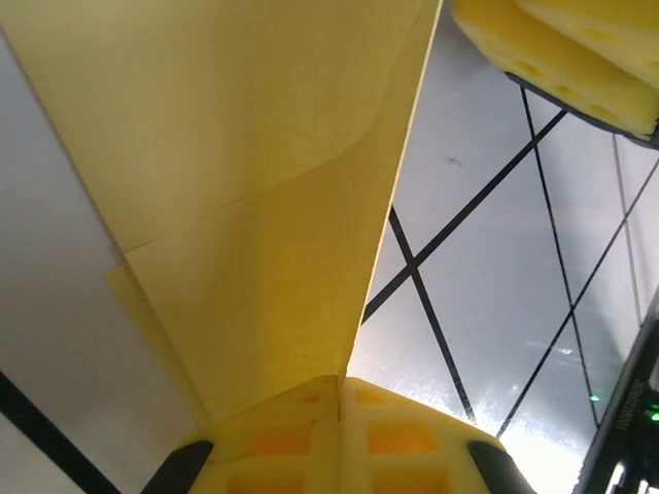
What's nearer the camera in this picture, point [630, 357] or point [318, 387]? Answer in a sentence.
Comparing point [630, 357] and point [318, 387], the smaller distance from the camera belongs to point [318, 387].

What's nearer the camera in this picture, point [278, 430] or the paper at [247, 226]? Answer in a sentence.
Comparing point [278, 430] and the paper at [247, 226], the smaller distance from the camera belongs to point [278, 430].

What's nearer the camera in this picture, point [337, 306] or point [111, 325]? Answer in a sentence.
Comparing point [337, 306] and point [111, 325], the smaller distance from the camera belongs to point [111, 325].

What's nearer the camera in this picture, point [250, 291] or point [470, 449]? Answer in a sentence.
Comparing point [250, 291] and point [470, 449], the smaller distance from the camera belongs to point [470, 449].

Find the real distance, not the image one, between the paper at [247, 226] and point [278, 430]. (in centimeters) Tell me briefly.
Straight-line distance, the paper at [247, 226] to point [278, 430]: 4.7 cm.

